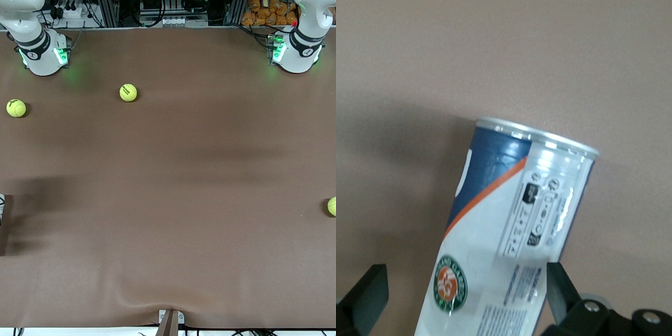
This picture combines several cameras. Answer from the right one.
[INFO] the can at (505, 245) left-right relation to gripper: right
